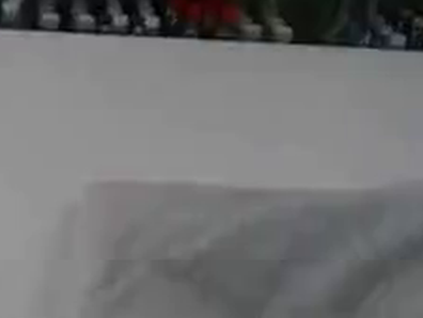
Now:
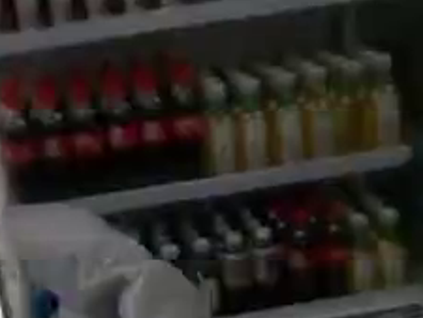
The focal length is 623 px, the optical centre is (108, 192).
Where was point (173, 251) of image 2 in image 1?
[54, 19]
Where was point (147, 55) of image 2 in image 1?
out of view
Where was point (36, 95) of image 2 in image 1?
out of view
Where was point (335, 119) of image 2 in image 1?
out of view
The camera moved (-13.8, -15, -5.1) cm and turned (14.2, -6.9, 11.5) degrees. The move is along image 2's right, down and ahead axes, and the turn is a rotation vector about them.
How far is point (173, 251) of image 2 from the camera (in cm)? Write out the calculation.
In image 1: (54, 19)
Lens distortion: small
With the camera's turn undone = (54, 19) rotated by (-14.2, 6.9, -11.5) degrees = (113, 183)
Disparity in y = 183 - 251 = -68 px
Pixels from centre = 183 - 192 = -9 px
Depth = (focal length × move down - pixels from centre × move ahead) / disparity = (623 × (-15) - (-9) × (-5.1)) / (-68) = (-9345 - 45.9) / (-68) = -9390.9 / (-68) = 138.1 cm
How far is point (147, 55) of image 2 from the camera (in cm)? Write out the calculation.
In image 1: out of view, so can't triangulate
Depth by eye ≈ 157.7 cm
